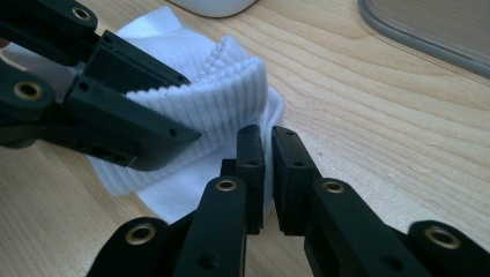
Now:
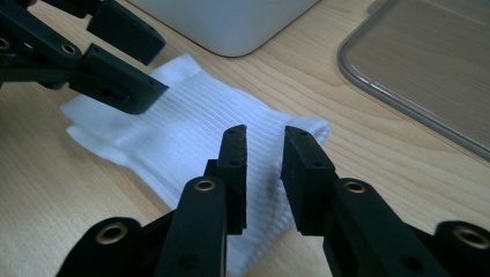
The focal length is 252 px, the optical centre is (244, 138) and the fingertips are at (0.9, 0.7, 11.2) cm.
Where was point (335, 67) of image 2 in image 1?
[356, 15]
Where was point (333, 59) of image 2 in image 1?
[353, 5]
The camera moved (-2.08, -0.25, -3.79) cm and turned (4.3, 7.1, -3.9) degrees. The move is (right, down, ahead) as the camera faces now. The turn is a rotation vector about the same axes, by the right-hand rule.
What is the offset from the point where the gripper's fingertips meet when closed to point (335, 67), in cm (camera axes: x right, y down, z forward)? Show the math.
Same point in image 1: (356, 15)
Lens distortion: small
Without the rotation = (356, 15) rotated by (-4.3, -7.1, 3.9) degrees = (324, 49)
Disparity in y = 49 - 67 = -18 px
Pixels from centre = 49 - 138 = -89 px
Depth = (focal length · move down - pixels from centre · move ahead) / disparity = (252 · (-0.25) - (-89) · (-3.79)) / (-18) = (-63 - 337.31) / (-18) = -400.31 / (-18) = 22.2 cm
Right of the camera = (x - centre x) · depth / focal length = (335 - 244) · 22.2 / 252 = 8.0 cm
Down from the camera = (y - centre y) · depth / focal length = (67 - 138) · 22.2 / 252 = -6.3 cm
From the fingertips = (right, down, depth) - fingertips = (8.0, -6.3, 22.2) - (0.9, 0.7, 11.2) = (7.1, -7.0, 11.0) cm
Between the fingers? no
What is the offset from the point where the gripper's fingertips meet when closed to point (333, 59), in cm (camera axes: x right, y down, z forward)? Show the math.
Same point in image 1: (353, 5)
Lens distortion: small
Without the rotation = (353, 5) rotated by (-4.3, -7.1, 3.9) degrees = (322, 40)
Disparity in y = 40 - 59 = -19 px
Pixels from centre = 40 - 138 = -98 px
Depth = (focal length · move down - pixels from centre · move ahead) / disparity = (252 · (-0.25) - (-98) · (-3.79)) / (-19) = (-63 - 371.42) / (-19) = -434.42 / (-19) = 22.9 cm
Right of the camera = (x - centre x) · depth / focal length = (333 - 244) · 22.9 / 252 = 8.1 cm
Down from the camera = (y - centre y) · depth / focal length = (59 - 138) · 22.9 / 252 = -7.2 cm
From the fingertips = (right, down, depth) - fingertips = (8.1, -7.2, 22.9) - (0.9, 0.7, 11.2) = (7.2, -7.9, 11.7) cm
Between the fingers? no
